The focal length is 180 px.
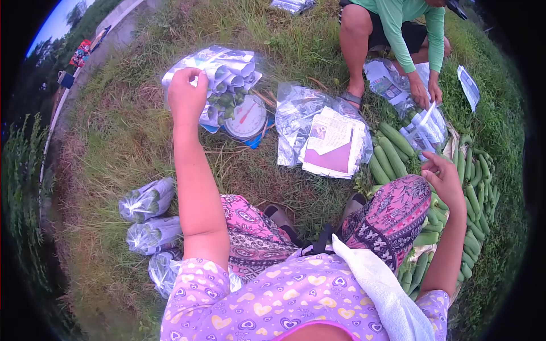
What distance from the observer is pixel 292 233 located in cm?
66.3

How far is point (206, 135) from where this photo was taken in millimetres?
803

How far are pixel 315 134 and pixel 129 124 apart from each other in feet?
4.01

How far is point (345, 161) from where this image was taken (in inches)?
28.12

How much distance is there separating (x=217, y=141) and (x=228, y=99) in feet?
1.14

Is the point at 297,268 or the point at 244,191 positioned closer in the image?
the point at 297,268

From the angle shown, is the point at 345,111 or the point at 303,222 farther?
the point at 345,111

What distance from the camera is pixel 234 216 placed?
15.79 inches

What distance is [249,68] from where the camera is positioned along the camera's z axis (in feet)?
1.53

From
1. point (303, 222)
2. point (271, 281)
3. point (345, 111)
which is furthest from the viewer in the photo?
point (345, 111)

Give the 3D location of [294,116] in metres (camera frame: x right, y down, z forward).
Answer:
(0.103, -0.234, 0.714)

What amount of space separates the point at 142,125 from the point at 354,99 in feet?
4.19

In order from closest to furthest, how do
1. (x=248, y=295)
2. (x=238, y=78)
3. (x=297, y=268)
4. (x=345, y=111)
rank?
1. (x=248, y=295)
2. (x=297, y=268)
3. (x=238, y=78)
4. (x=345, y=111)

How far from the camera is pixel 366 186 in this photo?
708 millimetres

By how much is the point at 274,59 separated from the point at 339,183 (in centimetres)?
74.9

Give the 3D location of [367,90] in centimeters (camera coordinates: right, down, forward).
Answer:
(49.9, -41.6, 72.5)

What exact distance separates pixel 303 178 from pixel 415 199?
0.48 m

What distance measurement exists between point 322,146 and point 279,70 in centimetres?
45.6

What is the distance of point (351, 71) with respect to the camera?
2.161ft

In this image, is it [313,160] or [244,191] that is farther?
[244,191]

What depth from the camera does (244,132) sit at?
0.78 m

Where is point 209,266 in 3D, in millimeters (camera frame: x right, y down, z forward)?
(-99, 155, 241)

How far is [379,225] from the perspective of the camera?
13.36 inches
